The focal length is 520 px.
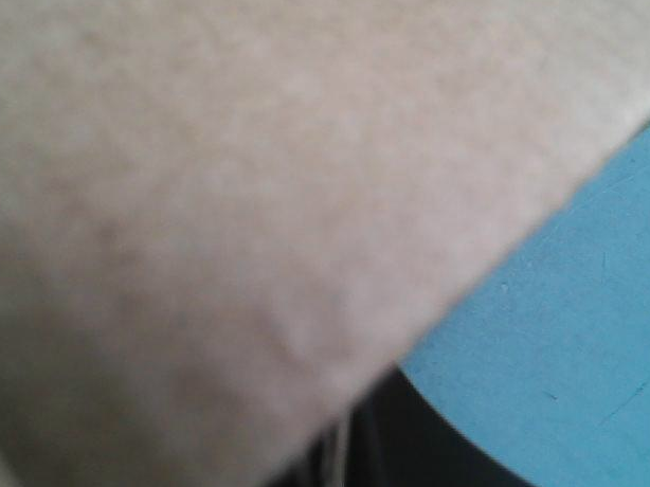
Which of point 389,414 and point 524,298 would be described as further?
point 524,298

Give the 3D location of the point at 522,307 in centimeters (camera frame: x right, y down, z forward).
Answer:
(8.6, 2.8, 23.2)

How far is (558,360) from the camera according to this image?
0.228 meters

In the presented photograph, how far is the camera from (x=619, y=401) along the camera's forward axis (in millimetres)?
222

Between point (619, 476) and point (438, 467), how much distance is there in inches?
7.52

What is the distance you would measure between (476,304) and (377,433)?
16.5cm

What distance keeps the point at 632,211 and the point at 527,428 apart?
10.9 centimetres

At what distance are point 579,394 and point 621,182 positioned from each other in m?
0.098

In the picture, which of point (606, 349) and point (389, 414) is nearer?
point (389, 414)

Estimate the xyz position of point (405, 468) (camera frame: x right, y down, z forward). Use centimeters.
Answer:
(1.0, 2.8, 6.7)

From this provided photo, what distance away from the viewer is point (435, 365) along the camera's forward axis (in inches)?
8.87

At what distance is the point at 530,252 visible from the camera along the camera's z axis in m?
0.237

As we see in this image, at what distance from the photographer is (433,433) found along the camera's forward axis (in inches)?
3.11

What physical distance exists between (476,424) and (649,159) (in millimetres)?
147

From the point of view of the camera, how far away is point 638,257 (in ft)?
0.774

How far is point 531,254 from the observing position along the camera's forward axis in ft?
0.778

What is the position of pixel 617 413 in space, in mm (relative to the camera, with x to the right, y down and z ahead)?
(120, 70, 221)

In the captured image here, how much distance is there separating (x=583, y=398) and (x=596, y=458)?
0.023 m

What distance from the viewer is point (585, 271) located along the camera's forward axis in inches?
9.26

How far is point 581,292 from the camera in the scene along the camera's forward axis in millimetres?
233
